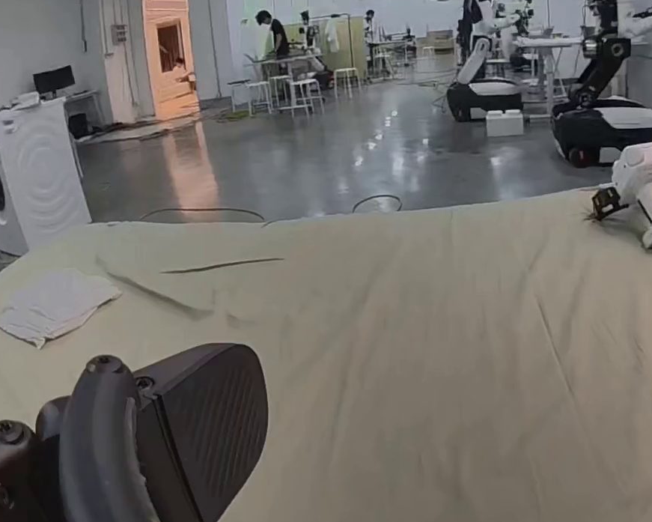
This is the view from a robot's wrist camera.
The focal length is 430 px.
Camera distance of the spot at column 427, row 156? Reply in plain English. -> I'd say 2.92 metres.
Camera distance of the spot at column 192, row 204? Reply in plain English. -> I'd say 2.97 metres.
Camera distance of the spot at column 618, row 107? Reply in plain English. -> I'd say 1.98 metres.
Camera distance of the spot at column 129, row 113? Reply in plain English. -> I'd say 6.90 metres.
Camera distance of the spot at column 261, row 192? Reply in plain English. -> I'd say 2.89 metres.
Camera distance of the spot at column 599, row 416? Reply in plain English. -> I'd say 0.38 metres.
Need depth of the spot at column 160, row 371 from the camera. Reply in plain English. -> I'd say 0.09 metres.
